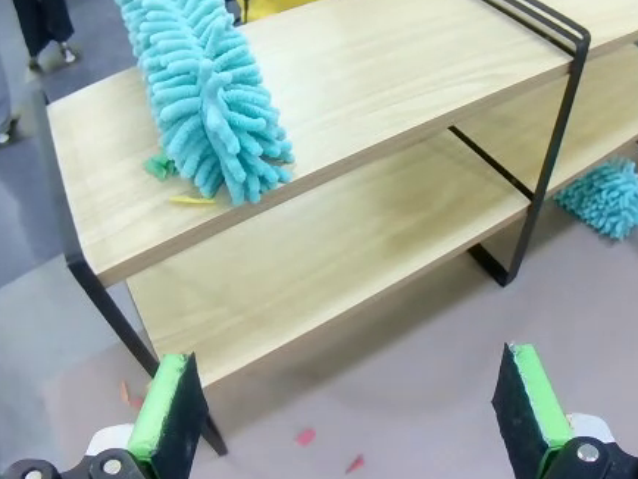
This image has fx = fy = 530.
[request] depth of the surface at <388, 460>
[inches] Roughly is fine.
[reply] 21
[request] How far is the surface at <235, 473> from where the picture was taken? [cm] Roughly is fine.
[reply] 54
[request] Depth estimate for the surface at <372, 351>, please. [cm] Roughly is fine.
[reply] 62
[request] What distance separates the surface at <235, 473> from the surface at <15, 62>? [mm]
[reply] 3112
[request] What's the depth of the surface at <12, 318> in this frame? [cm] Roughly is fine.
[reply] 165
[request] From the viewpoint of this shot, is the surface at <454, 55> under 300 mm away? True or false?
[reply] False
